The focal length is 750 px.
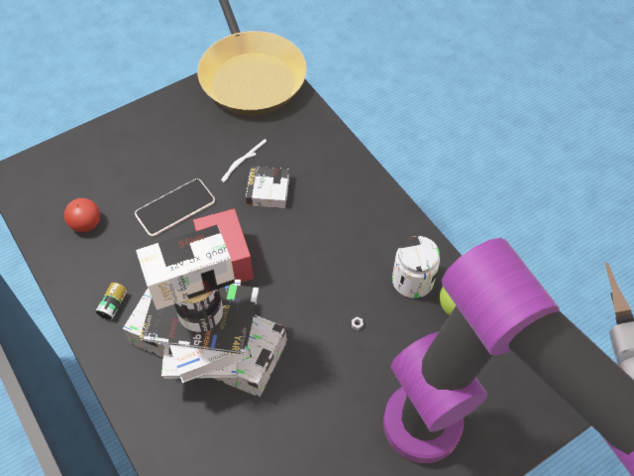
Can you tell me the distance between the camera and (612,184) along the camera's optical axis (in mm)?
2642

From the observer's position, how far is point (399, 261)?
1.339m

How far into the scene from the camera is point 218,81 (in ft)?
5.548

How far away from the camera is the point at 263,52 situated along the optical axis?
1739 millimetres

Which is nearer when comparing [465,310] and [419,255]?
[465,310]

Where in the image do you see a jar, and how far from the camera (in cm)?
(415, 267), 131.9 cm

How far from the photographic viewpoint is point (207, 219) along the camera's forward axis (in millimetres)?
1394

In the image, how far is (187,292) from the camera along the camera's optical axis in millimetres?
1120

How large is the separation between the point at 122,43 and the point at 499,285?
248.7cm

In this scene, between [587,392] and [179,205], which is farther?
[179,205]

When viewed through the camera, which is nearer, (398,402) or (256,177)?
(398,402)

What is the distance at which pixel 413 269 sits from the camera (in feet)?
4.325

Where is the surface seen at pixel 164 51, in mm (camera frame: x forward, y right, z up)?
(2987, -605, 743)

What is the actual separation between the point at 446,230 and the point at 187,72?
118.9 centimetres

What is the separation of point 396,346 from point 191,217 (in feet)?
1.580

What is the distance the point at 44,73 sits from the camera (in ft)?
9.570

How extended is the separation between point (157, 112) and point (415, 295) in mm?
704

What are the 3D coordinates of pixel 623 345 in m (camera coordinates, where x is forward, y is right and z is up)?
(0.997, 0.407, -0.143)
